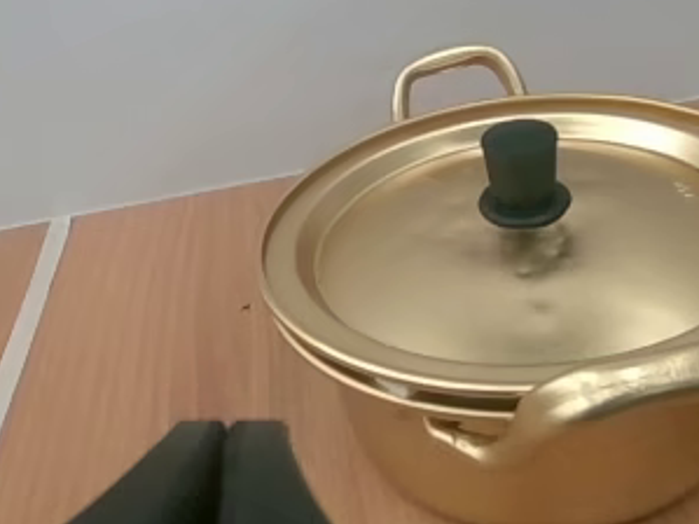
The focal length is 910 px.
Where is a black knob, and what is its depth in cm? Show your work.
Location: (527, 197)
Edges: (524, 120), (524, 228)
Size in the image = 228 - 120 = 108 px
Physical size ≈ 3.2 cm
Depth = focal length × physical size / size in the image = 910 × 3.2 / 108 = 27.0 cm
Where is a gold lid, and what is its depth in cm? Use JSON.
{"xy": [693, 235], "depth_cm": 26.3}
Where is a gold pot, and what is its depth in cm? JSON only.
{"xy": [548, 345], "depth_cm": 23.1}
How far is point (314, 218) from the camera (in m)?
0.312
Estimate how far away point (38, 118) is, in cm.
47.5
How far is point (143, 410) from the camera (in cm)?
35.3
